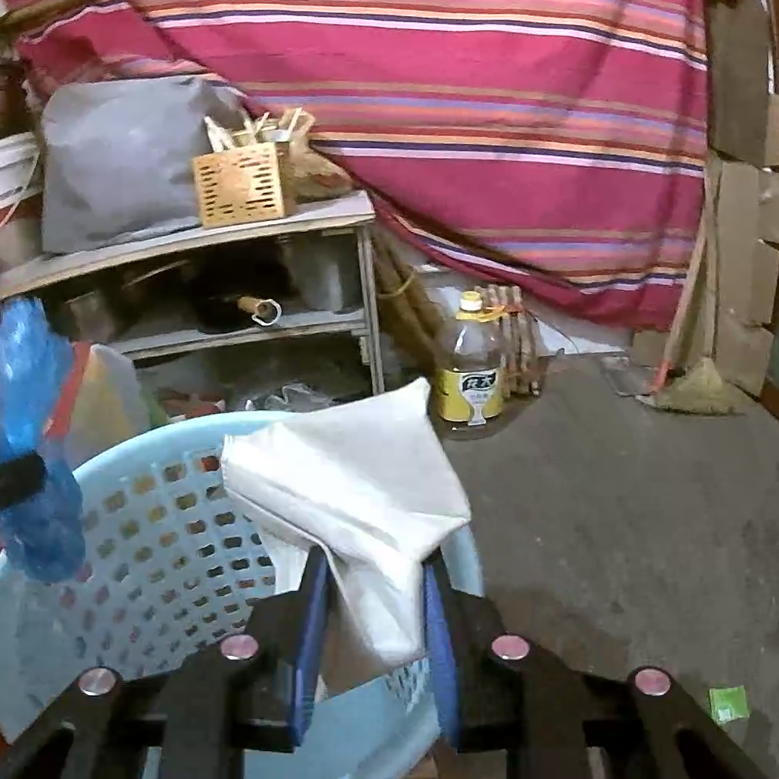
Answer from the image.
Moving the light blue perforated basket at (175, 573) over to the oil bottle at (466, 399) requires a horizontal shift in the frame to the right.
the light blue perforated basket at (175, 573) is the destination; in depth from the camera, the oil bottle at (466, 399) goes closer
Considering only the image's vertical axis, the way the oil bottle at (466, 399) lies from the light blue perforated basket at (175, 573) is up.
